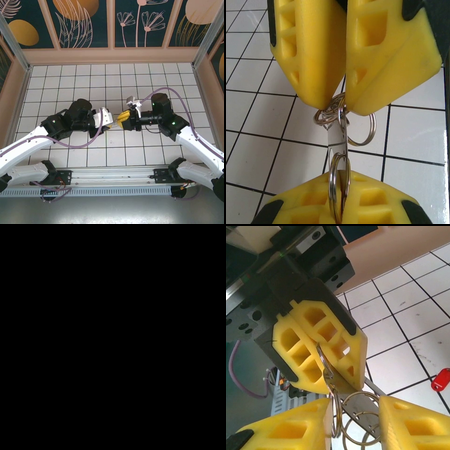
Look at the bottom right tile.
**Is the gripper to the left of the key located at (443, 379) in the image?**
Yep.

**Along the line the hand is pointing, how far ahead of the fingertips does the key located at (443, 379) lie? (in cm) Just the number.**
20.9

